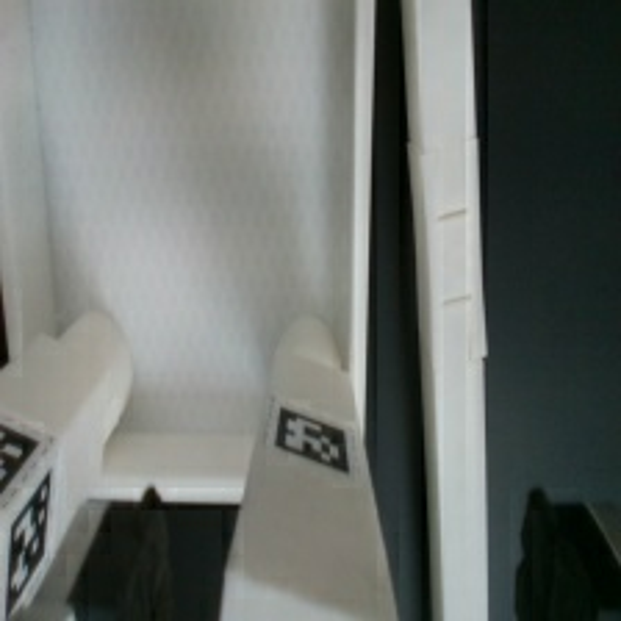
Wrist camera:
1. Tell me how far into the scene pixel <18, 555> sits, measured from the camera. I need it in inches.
Somewhere near 5.4 inches.
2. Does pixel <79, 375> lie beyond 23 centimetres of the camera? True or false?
false
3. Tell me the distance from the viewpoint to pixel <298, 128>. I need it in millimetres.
Roughly 194 millimetres from the viewpoint.
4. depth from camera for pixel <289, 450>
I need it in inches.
Its depth is about 4.6 inches.
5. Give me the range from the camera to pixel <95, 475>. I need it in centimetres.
The depth is 18.6 centimetres.
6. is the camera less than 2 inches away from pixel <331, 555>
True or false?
false
